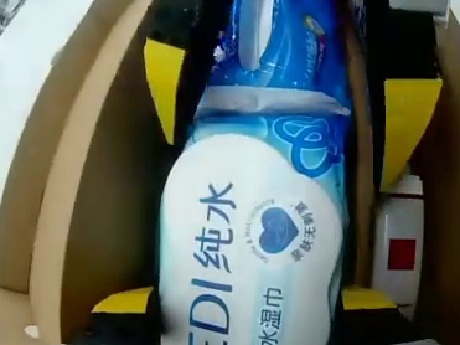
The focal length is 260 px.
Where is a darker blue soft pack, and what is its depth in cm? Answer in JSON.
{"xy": [283, 25], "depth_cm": 12.1}
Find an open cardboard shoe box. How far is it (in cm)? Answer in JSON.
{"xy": [84, 173], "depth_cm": 8.8}
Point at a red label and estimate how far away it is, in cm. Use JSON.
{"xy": [398, 253], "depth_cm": 10.6}
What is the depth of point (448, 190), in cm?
9.2
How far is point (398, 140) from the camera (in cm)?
7.9
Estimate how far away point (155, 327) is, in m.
0.09
